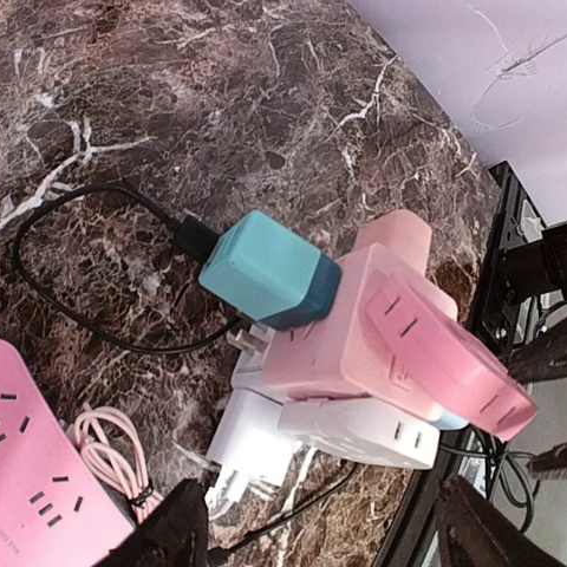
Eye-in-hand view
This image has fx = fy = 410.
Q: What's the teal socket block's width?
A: 4.9 centimetres
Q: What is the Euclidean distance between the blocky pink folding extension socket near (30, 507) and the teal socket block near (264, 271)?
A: 14.2 centimetres
